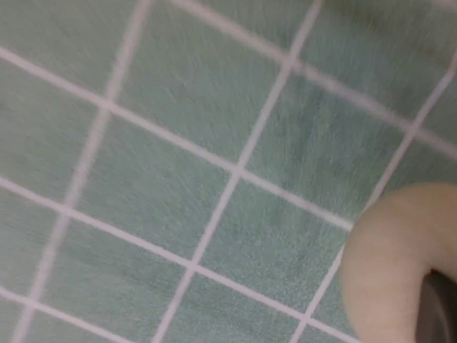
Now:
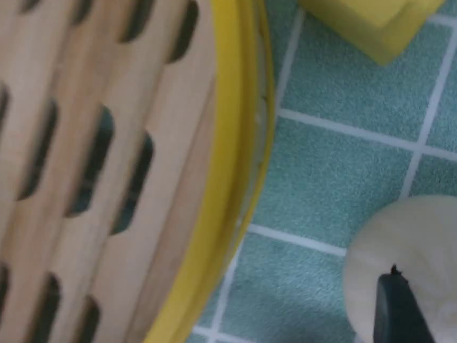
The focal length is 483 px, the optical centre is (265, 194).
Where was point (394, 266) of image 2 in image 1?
moved
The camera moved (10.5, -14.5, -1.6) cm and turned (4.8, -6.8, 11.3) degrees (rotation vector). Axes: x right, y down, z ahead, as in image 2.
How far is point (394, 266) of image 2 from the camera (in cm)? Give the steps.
Match in image 1: it moved, so can't triangulate
Depth ≈ 12.5 cm
